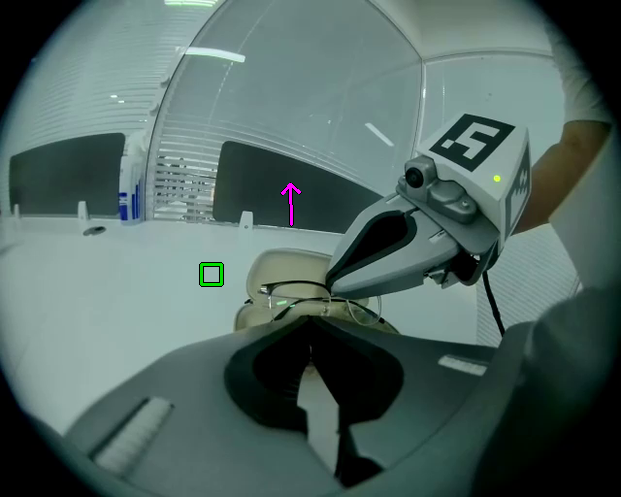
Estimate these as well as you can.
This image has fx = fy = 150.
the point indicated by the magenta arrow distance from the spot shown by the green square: 38.1 cm.
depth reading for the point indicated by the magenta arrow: 47.5 cm.
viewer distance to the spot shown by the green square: 20.6 cm.
